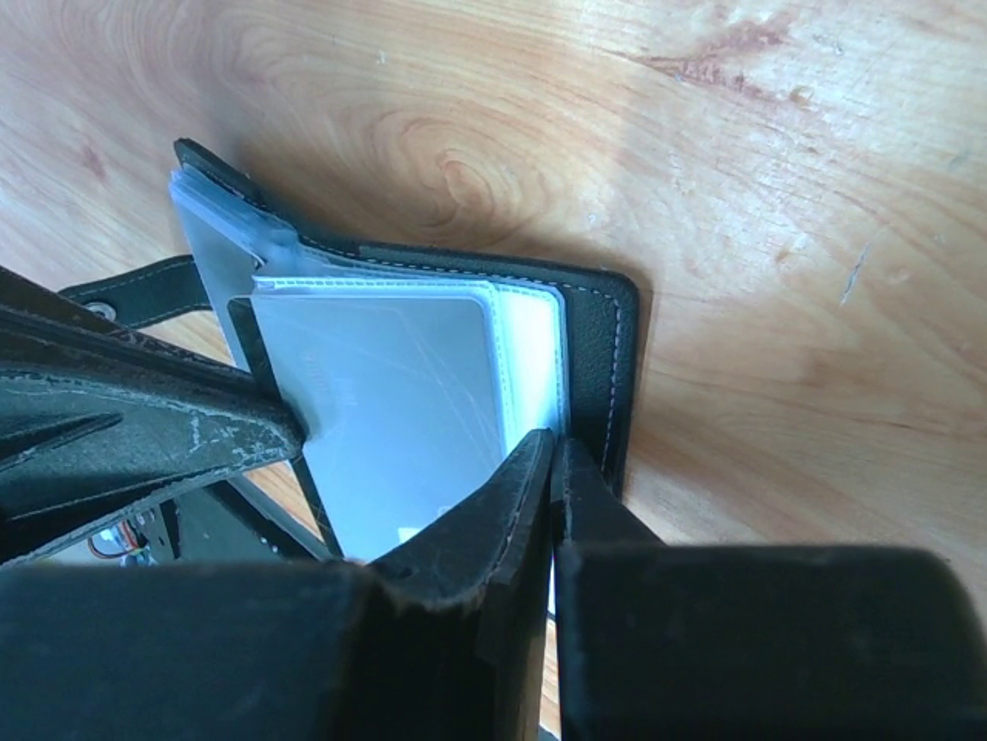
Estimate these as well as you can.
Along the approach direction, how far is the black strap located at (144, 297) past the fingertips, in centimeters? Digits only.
6.3
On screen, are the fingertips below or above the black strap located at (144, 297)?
below
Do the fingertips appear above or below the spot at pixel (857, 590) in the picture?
above
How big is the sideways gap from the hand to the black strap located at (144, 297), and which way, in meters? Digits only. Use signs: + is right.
-0.128
